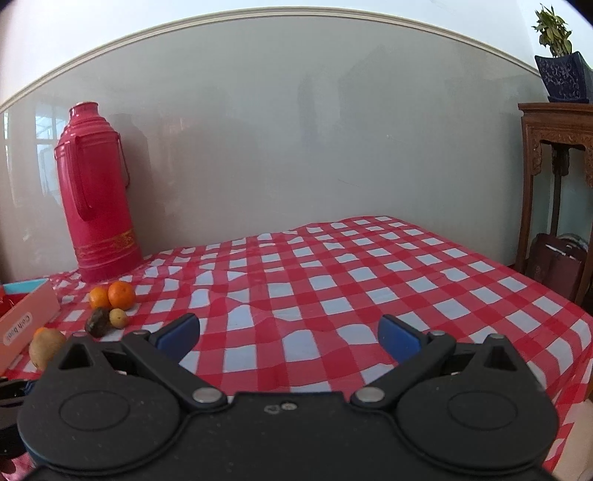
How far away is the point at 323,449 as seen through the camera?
0.134 ft

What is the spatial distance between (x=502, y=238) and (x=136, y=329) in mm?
960

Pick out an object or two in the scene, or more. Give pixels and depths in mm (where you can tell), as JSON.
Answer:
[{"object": "red-and-white cloth", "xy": [334, 281], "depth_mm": 326}, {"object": "wooden stand", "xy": [556, 192]}]

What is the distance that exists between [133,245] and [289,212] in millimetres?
320

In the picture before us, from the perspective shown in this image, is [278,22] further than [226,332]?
Yes

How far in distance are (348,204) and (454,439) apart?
57.7 centimetres

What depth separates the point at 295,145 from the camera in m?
0.537

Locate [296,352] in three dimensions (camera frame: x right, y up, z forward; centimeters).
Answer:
(0.6, -8.2, 21.1)

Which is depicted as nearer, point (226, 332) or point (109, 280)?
point (226, 332)

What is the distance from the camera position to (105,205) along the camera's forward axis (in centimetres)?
39.4

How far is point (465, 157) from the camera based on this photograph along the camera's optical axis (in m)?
0.600

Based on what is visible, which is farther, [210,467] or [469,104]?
[469,104]

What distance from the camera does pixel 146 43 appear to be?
41.2cm

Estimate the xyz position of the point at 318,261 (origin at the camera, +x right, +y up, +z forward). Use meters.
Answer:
(0.042, -0.016, 0.393)

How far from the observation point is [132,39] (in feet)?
1.307

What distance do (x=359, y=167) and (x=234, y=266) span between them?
1.147 feet

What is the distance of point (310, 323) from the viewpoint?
248 mm

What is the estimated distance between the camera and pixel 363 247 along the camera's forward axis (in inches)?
16.60
